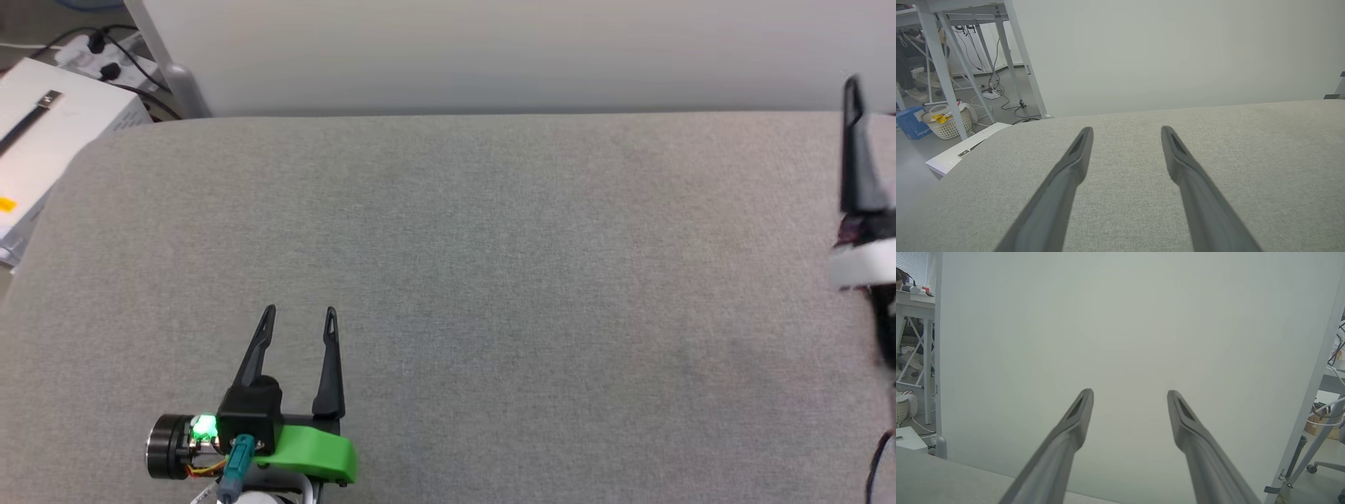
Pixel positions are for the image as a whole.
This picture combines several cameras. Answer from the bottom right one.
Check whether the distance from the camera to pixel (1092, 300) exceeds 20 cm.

Yes.

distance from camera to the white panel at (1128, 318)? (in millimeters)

About 455 mm.

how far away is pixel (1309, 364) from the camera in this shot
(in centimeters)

Roughly 42.3 cm.

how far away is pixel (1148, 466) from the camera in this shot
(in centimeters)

About 50.1 cm from the camera.

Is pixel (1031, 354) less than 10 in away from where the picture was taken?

No.

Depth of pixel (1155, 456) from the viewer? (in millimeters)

Roughly 496 mm from the viewpoint.

